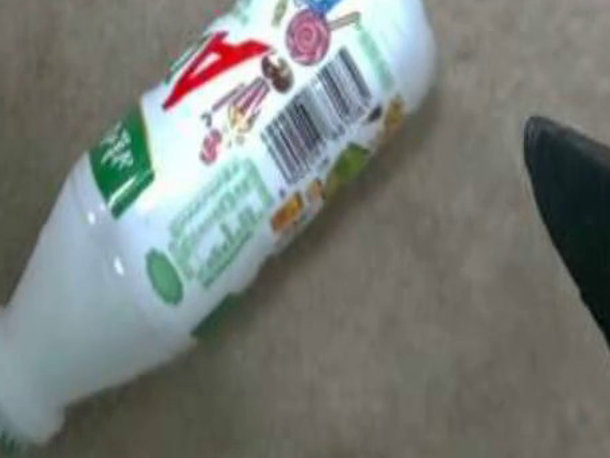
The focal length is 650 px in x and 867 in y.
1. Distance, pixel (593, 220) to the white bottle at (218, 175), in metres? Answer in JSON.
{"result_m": 0.09}
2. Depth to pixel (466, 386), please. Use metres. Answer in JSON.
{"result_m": 0.21}
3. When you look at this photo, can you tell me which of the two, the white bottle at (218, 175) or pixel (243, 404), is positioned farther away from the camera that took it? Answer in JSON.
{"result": "pixel (243, 404)"}
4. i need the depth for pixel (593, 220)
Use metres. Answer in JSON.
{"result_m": 0.11}
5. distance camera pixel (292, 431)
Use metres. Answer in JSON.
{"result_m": 0.21}
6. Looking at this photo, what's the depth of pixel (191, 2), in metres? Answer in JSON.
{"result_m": 0.22}
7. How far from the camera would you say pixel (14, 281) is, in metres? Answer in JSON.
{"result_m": 0.21}
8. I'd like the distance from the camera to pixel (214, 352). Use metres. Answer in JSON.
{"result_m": 0.21}
